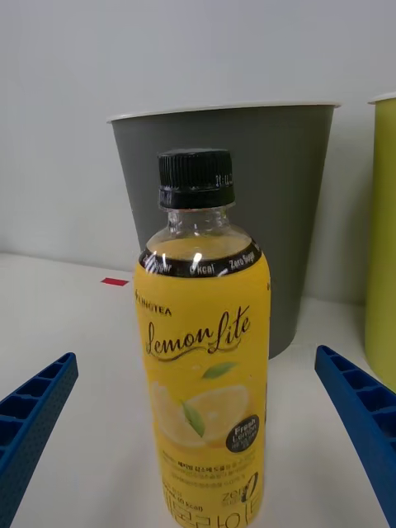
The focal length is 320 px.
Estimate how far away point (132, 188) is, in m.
0.28
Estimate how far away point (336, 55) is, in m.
0.32
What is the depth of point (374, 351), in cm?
29.1
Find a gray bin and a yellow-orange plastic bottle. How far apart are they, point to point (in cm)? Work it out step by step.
Gray bin: at (248, 215), depth ≈ 25.0 cm
Yellow-orange plastic bottle: at (207, 363), depth ≈ 13.1 cm
Difference across the image ≈ 8.6 cm
Depth difference = 25.0 - 13.1 = 11.9 cm
Distance = sqrt(difference across the image^2 + depth difference^2) = sqrt(8.6^2 + 11.9^2) = 14.7 cm
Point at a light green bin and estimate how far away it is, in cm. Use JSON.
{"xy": [382, 240], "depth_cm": 25.1}
